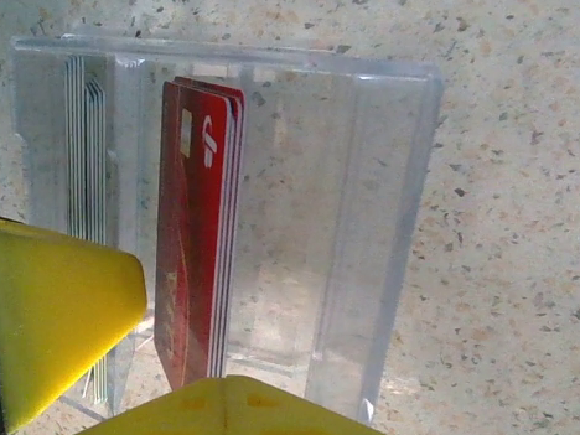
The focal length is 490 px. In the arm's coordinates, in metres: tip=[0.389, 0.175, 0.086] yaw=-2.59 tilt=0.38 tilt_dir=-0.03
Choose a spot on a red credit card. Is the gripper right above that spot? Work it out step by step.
Red credit card: pixel (196, 115)
Spot straight below the gripper: (294, 270)
Offset right in the picture ≈ -0.016 m
Offset up in the picture ≈ 0.053 m
Picture right, in the arm's axes = (cos(yaw), sin(yaw)) = (cos(-2.59), sin(-2.59)) = (-0.852, -0.524)
Picture up, in the arm's axes = (-sin(yaw), cos(yaw)) = (0.524, -0.852)
Move = offset right · picture right + offset up · picture up = -0.016 · (-0.852, -0.524) + 0.053 · (0.524, -0.852) = (0.041, -0.037) m
Target = tip + move = (0.389, 0.175) + (0.041, -0.037) = (0.430, 0.138) m
Length of the move = √(0.041² + (-0.037)²) = 0.055 m
Lined up (within 0.02 m)? 0.055 ≥ 0.02, so no
